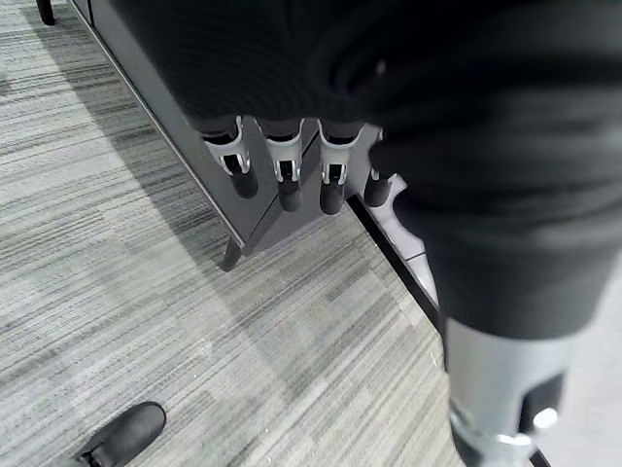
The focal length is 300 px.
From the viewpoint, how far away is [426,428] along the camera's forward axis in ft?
2.438

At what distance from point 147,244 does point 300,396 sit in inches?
16.54

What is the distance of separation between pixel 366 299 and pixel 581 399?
1.603ft

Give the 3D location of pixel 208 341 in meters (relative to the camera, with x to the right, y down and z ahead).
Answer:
(-0.203, 0.165, 0.569)

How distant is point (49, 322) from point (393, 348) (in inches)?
26.89

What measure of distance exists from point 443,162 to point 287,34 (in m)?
0.037

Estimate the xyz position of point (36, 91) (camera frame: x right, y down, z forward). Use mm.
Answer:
(-508, -291, 546)

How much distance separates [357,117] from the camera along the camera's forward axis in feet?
0.238

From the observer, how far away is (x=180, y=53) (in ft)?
0.212

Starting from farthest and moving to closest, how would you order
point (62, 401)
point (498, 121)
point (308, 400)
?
point (308, 400), point (62, 401), point (498, 121)

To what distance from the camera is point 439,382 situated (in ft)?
2.643

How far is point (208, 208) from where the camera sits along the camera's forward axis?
64.1 centimetres

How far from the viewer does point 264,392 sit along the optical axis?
59.1 cm

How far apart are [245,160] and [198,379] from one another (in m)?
0.512

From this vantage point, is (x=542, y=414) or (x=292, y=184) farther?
(x=292, y=184)

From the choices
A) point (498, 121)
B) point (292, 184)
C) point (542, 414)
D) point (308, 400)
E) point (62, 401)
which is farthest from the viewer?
point (308, 400)

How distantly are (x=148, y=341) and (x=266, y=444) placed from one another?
0.939 feet

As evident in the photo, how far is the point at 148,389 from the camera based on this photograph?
50.6 centimetres

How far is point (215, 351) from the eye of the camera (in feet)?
1.869

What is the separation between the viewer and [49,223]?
1.656ft

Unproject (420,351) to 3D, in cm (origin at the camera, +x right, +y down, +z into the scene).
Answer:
(27.0, 26.1, 80.3)

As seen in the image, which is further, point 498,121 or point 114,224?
point 114,224

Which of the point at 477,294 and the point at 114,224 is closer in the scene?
the point at 477,294
